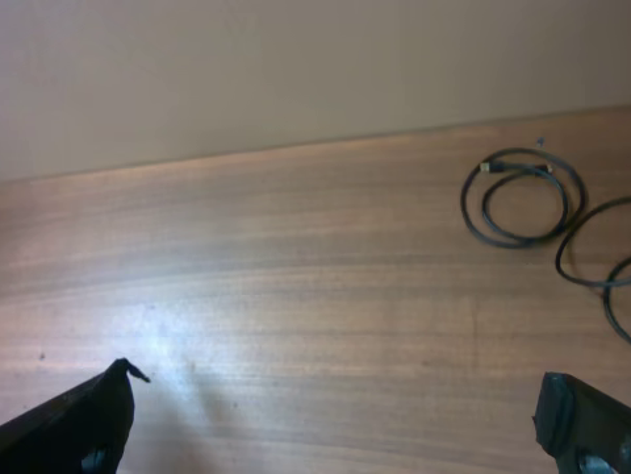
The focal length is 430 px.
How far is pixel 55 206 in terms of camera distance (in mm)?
842

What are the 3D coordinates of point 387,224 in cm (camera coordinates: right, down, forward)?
(10.6, -1.8, 62.1)

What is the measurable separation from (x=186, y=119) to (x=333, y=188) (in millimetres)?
274

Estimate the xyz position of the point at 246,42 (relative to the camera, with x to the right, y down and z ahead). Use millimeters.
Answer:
(-92, -261, 579)

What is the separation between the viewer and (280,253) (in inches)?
25.50

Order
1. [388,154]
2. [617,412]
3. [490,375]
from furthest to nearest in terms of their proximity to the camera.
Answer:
[388,154], [490,375], [617,412]

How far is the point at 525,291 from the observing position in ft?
1.703

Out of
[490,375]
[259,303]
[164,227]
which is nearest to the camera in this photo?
[490,375]

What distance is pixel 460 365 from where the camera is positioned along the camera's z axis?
19.70 inches

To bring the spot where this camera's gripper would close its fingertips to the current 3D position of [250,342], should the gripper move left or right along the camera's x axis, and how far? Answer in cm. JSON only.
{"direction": "left", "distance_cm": 9.4}

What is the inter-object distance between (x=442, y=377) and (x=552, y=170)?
33.4cm

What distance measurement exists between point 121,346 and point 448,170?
21.84 inches

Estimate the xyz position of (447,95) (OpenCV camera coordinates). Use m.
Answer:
(0.198, -0.211, 0.624)

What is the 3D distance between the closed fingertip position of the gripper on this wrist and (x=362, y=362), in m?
0.461

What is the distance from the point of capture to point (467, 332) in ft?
1.692

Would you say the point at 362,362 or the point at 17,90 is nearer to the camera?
the point at 362,362

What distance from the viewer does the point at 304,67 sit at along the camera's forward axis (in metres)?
0.606

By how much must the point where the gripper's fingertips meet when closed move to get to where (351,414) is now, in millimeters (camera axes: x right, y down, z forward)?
(38, 178, 415)

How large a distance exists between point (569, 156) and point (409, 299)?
315 mm

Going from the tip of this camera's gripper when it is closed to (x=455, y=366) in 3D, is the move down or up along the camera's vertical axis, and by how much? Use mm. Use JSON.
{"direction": "down", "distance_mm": 121}

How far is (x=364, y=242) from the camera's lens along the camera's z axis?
0.616m

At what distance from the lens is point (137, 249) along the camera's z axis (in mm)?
732

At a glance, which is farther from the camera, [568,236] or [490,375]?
[568,236]

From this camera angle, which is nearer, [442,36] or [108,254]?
[442,36]

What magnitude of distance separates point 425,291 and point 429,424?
0.162 meters

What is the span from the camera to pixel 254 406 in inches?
21.58

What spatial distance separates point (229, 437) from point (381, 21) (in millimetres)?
556
